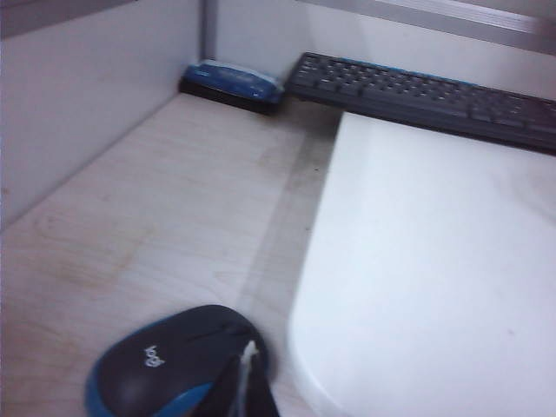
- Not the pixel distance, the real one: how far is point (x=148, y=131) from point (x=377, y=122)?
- roughly 25.0 cm
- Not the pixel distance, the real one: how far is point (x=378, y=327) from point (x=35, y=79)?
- roughly 29.6 cm
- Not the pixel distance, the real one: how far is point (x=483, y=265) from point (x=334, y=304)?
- roughly 11.4 cm
